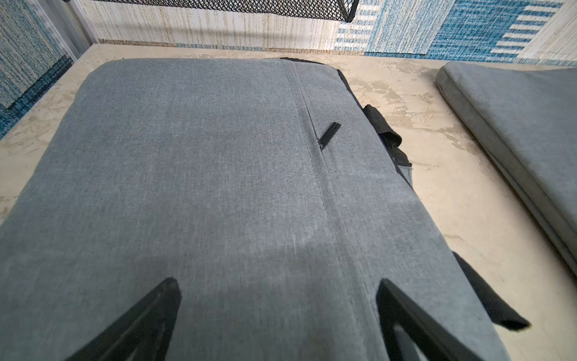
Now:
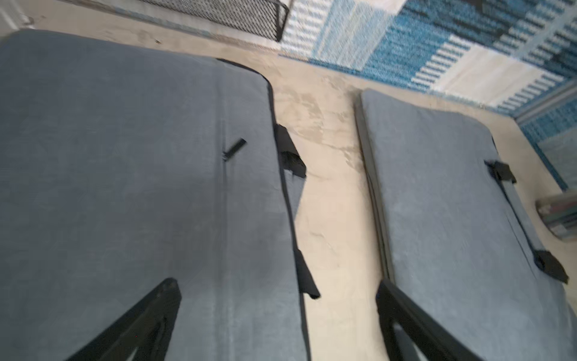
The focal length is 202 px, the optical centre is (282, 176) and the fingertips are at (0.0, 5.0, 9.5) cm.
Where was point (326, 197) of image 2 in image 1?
[445, 188]
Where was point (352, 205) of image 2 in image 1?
[484, 194]
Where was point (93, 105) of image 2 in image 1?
[174, 110]
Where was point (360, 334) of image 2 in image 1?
out of view
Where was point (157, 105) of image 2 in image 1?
[235, 102]
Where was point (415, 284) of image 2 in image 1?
out of view
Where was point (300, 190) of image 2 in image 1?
[410, 181]
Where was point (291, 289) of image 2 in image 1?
[478, 313]
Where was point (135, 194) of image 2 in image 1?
[231, 193]
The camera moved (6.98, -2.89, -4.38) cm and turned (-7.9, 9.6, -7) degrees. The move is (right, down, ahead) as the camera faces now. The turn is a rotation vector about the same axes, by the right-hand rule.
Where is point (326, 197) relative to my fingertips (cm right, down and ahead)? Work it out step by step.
Same point in image 1: (445, 188)
Lens distortion: small
Without the rotation = (445, 188) rotated by (7.9, -9.6, 7) degrees = (394, 176)
Parallax in x = 394 - 326 = 68 px
Pixels from centre = 394 - 282 = 112 px
Depth = (focal length · move right - pixels from centre · move ahead) / parallax = (202 · 6.98 - 112 · (-4.38)) / 68 = (1409.96 - (-490.56)) / 68 = 1900.52 / 68 = 27.9 cm
Right of the camera = (x - centre x) · depth / focal length = (326 - 282) · 27.9 / 202 = 6.1 cm
Down from the camera = (y - centre y) · depth / focal length = (197 - 176) · 27.9 / 202 = 2.9 cm
Offset = (right, down, depth) - fingertips = (6.1, 2.9, 27.9) - (0.0, 5.0, 9.5) = (6.1, -2.1, 18.4) cm
Between the fingers? no
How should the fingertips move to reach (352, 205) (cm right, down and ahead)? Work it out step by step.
Same point in image 1: (484, 194)
Lens distortion: small
Without the rotation = (484, 194) rotated by (7.9, -9.6, 7) degrees = (423, 185)
Parallax in x = 423 - 352 = 71 px
Pixels from centre = 423 - 282 = 141 px
Depth = (focal length · move right - pixels from centre · move ahead) / parallax = (202 · 6.98 - 141 · (-4.38)) / 71 = (1409.96 - (-617.58)) / 71 = 2027.54 / 71 = 28.6 cm
Right of the camera ≈ 10.0 cm
Down from the camera ≈ 3.9 cm
Offset = (right, down, depth) - fingertips = (10.0, 3.9, 28.6) - (0.0, 5.0, 9.5) = (10.0, -1.1, 19.1) cm
Between the fingers? no
